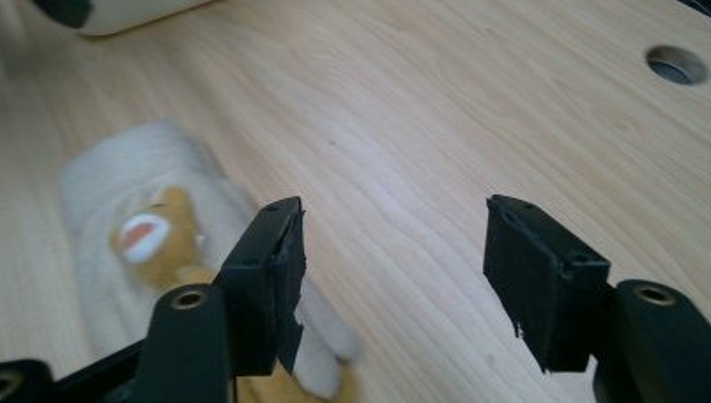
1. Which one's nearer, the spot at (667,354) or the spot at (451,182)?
the spot at (667,354)
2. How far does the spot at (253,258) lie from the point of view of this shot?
0.07 metres
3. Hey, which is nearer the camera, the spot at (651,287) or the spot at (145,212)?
the spot at (651,287)
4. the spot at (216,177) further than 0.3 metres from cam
no
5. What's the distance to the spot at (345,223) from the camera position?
0.24 metres
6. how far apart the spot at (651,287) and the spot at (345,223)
0.18 metres
